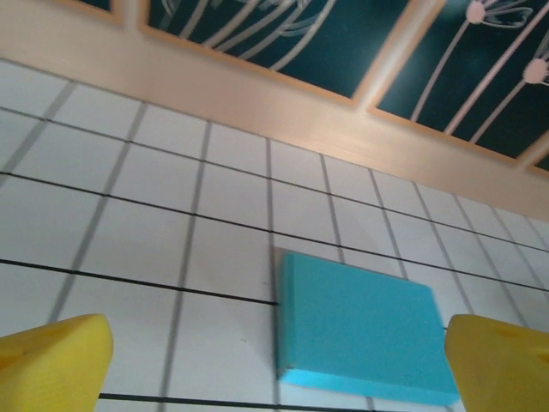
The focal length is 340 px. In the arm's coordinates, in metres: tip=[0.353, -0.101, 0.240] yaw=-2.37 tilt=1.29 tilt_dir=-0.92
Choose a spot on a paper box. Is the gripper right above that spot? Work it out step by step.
Paper box: at (360, 330)
Spot straight below the gripper: below the picture
Offset right in the picture ≈ 0.172 m
Offset up in the picture ≈ 0.119 m
Picture right, in the arm's axes = (cos(yaw), sin(yaw)) = (cos(-2.37), sin(-2.37)) = (-0.717, -0.697)
Picture up, in the arm's axes = (-sin(yaw), cos(yaw)) = (0.697, -0.717)
Move = offset right × picture right + offset up × picture up = 0.172 × (-0.717, -0.697) + 0.119 × (0.697, -0.717) = (-0.040, -0.205) m
Target = tip + move = (0.353, -0.101) + (-0.040, -0.205) = (0.313, -0.306) m
Distance to move = √((-0.040)² + (-0.205)²) = 0.209 m
Lined up (within 0.02 m)? 0.209 ≥ 0.02, so no
